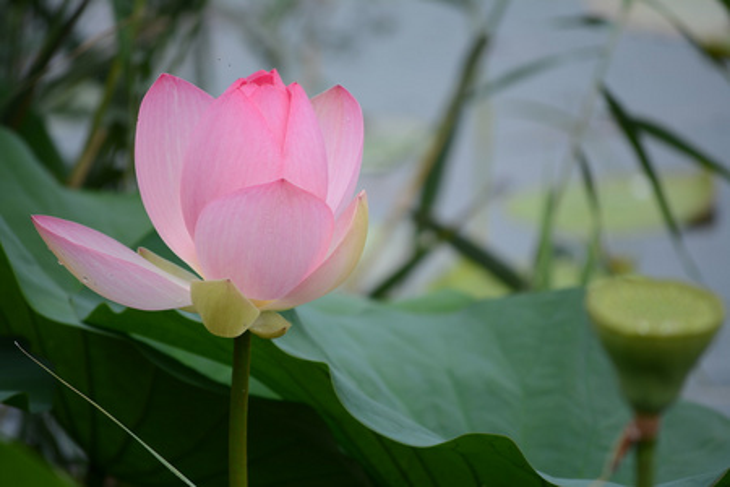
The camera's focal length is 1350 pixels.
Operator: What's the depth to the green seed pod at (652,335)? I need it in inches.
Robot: 26.7 in
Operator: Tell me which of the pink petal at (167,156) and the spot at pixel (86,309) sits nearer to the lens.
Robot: The pink petal at (167,156)
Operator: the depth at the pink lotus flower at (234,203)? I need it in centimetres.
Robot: 79.7 cm
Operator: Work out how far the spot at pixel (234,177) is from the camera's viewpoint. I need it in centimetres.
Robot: 82.5 cm
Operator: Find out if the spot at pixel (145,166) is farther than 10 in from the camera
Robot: Yes
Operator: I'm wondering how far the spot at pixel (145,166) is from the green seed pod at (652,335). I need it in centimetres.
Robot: 34.6 cm
